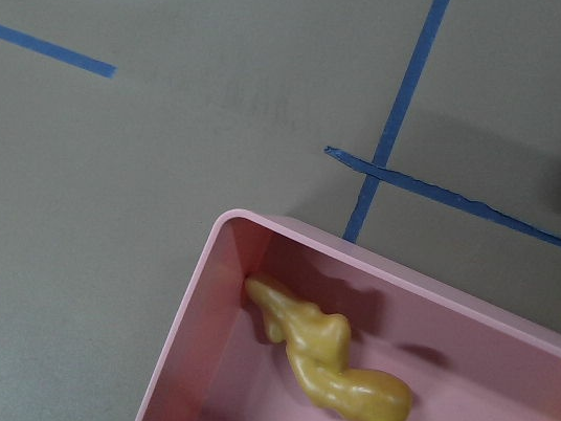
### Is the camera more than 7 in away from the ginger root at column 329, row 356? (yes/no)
yes

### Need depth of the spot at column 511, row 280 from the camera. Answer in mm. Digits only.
311

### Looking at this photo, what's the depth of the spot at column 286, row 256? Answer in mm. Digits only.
335

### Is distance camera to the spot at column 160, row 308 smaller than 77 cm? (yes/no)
yes

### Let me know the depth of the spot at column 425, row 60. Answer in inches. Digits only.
12.5

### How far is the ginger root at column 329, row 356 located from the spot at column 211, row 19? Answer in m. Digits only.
0.243

